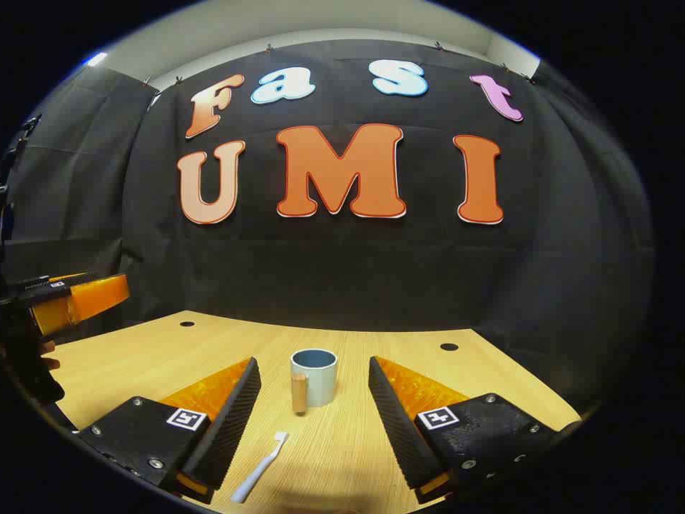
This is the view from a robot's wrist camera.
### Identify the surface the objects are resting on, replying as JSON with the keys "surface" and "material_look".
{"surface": "table", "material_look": "light wood"}

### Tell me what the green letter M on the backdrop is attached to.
The M is orange, on black fabric.

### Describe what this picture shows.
A wrist or hand-held camera view shows two black and orange gripper fingers over a table holding a light-coloured cup and a toothbrush, with large letters on a black curtain behind and another gripper at the left.

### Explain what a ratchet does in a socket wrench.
It lets the handle swing back freely while turning the fastener in only one direction.

### Which lies at the greater depth: pixel (332, 207) or the cup at (314, 378)?
pixel (332, 207)

